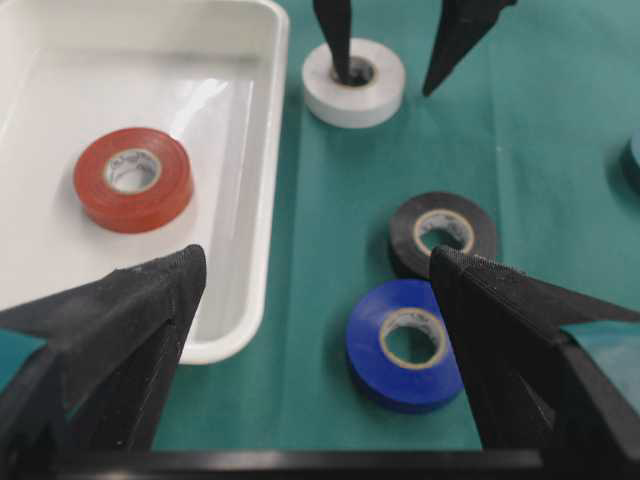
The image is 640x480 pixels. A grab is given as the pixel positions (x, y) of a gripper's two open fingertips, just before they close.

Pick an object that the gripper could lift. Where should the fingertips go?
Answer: [[70, 207], [202, 167]]

